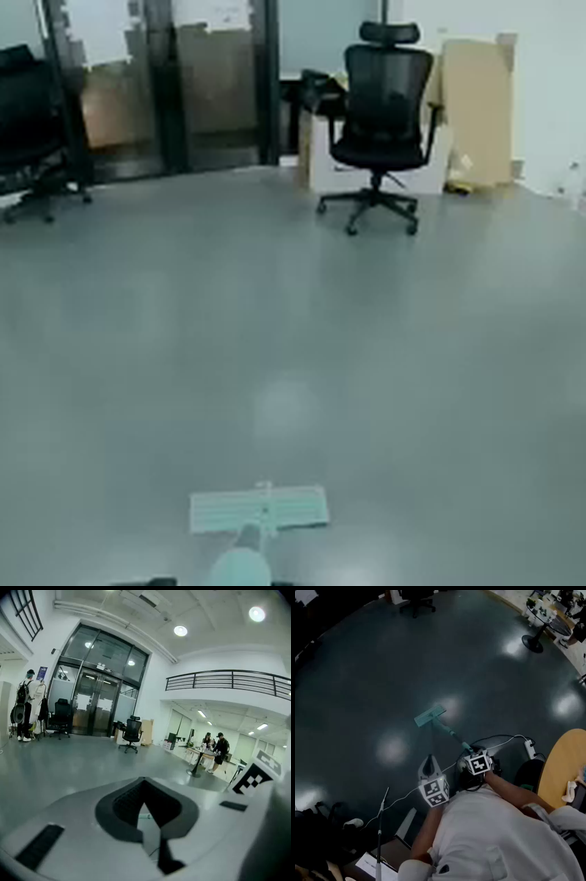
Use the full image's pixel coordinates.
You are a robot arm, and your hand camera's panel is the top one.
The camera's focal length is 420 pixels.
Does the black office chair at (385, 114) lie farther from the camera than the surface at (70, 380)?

yes

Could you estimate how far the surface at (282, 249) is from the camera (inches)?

92.3 inches

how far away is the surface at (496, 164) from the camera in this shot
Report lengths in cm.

350.7 centimeters

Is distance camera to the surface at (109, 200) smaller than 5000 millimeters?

yes

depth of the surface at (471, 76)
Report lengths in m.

3.175 meters

